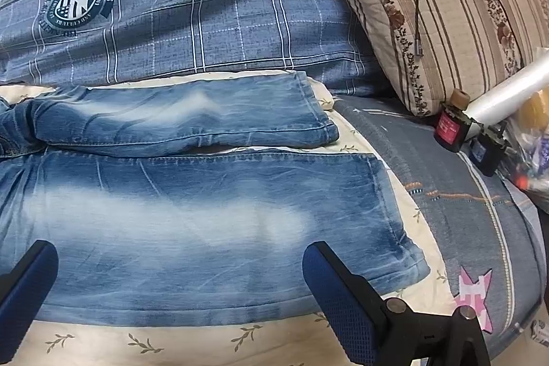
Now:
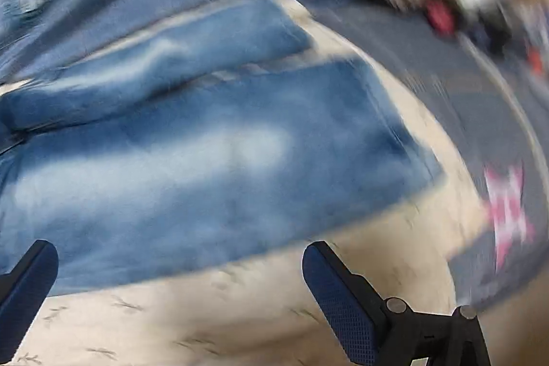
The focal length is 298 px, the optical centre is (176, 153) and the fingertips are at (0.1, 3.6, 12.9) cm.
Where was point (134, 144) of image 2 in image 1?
[162, 193]
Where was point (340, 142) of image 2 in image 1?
[350, 233]
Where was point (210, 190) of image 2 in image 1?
[234, 254]
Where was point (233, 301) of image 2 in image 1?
[245, 355]
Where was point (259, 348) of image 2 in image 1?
out of view
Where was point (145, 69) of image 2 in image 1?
[179, 119]
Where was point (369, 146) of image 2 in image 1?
[372, 240]
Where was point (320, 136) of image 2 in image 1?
[334, 224]
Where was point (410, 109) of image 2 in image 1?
[409, 211]
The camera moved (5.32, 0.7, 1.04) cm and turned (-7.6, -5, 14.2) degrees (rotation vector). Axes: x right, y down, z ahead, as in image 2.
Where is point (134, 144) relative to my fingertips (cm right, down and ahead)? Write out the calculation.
Same point in image 1: (162, 193)
Lens distortion: small
Without the rotation = (162, 193) rotated by (7.6, 5, -14.2) degrees = (193, 153)
Disparity in x = 193 − 134 = 59 px
Pixels from centre = 193 − 176 = 17 px
Depth = (focal length × move right − pixels from centre × move ahead) / disparity = (298 × 5.32 − 17 × 1.04) / 59 = (1585.36 − 17.68) / 59 = 1567.68 / 59 = 26.6 cm
Right of the camera = (x − centre x) × depth / focal length = (134 − 176) × 26.6 / 298 = -3.7 cm
Down from the camera = (y − centre y) × depth / focal length = (144 − 153) × 26.6 / 298 = -0.8 cm
From the fingertips = (right, down, depth) − fingertips = (-3.7, -0.8, 26.6) − (0.1, 3.6, 12.9) = (-3.8, -4.4, 13.7) cm
Would closing now pinch that exact spot? no
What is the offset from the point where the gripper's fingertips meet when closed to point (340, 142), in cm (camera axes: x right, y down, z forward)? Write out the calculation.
Same point in image 1: (350, 233)
Lens distortion: too large to triangulate
Depth ≈ 19.6 cm
Right of the camera ≈ 12.1 cm
Down from the camera ≈ -0.8 cm
From the fingertips = (right, down, depth) − fingertips = (12.1, -0.8, 19.6) − (0.1, 3.6, 12.9) = (12.0, -4.4, 6.7) cm
Would closing now pinch that exact spot? no
